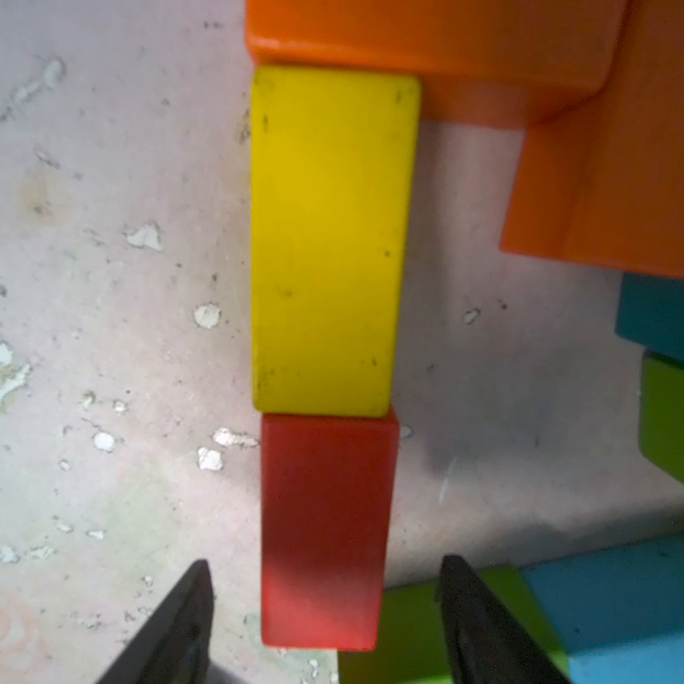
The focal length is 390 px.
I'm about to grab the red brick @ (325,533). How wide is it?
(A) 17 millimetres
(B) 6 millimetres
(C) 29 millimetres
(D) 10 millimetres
C
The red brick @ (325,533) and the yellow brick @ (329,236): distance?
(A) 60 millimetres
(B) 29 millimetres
A
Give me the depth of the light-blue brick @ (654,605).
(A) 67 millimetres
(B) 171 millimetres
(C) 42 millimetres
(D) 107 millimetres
D
